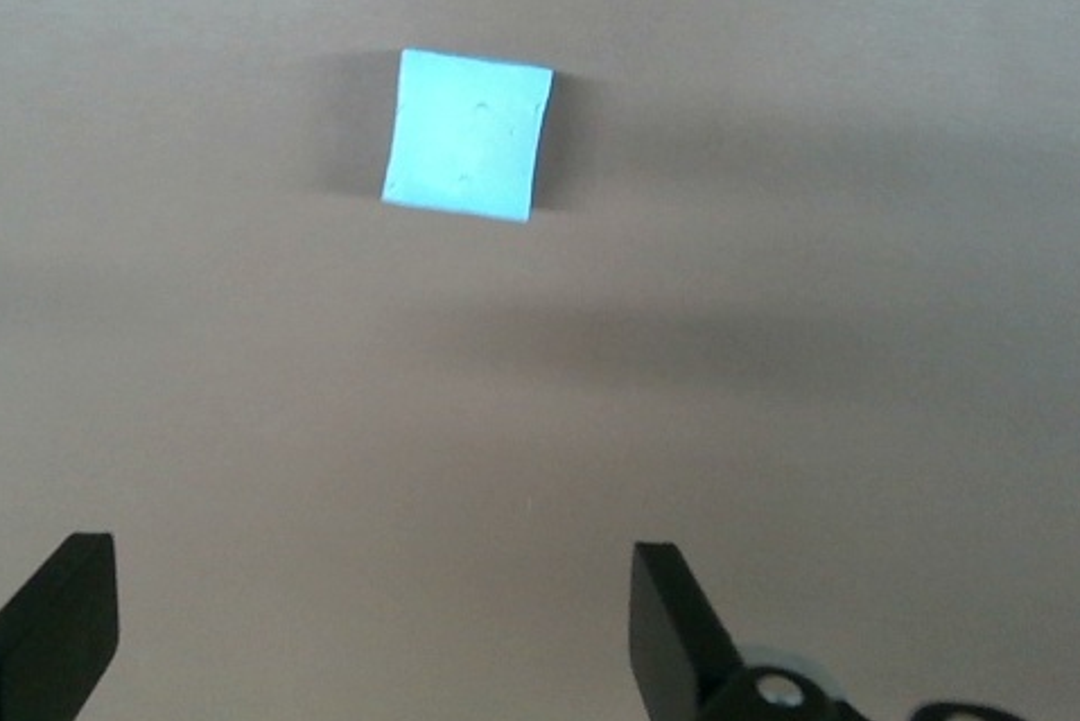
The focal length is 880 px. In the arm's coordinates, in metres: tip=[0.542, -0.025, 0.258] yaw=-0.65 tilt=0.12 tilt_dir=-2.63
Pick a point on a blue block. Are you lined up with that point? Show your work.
Blue block: pixel (471, 114)
Spot straight below the gripper: (435, 279)
Gap right in the image ≈ 0.018 m
Gap up in the image ≈ 0.080 m
Image right, in the arm's axes = (cos(yaw), sin(yaw)) = (cos(-0.65), sin(-0.65)) = (0.796, -0.605)
Image up, in the arm's axes = (-sin(yaw), cos(yaw)) = (0.605, 0.796)
Move = gap right · image right + gap up · image up = 0.018 · (0.796, -0.605) + 0.080 · (0.605, 0.796) = (0.063, 0.053) m
Goal = tip + move = (0.542, -0.025) + (0.063, 0.053) = (0.605, 0.028) m
Distance to move = √(0.063² + 0.053²) = 0.082 m
Lined up (within 0.02 m)? 0.082 ≥ 0.02, so no
